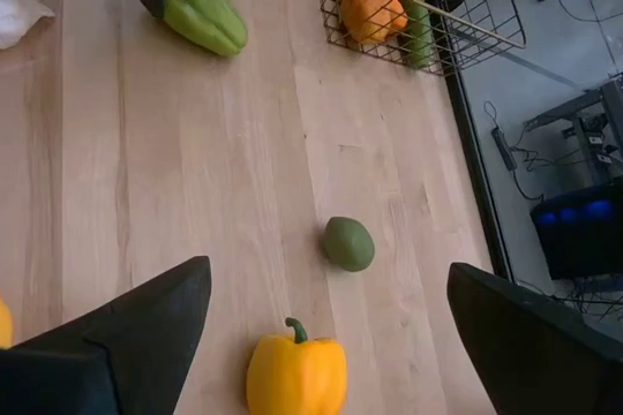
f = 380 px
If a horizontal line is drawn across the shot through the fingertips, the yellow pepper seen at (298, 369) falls below it.
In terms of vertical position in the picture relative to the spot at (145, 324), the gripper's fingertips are further up.
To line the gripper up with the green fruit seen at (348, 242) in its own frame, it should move 3.7cm to the right and 10.5cm down.
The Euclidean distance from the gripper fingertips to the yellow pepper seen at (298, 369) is 19.4cm.
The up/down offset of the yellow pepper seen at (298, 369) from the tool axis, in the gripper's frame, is 15.2cm down.
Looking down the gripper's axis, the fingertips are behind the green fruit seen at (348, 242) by 23.9cm.
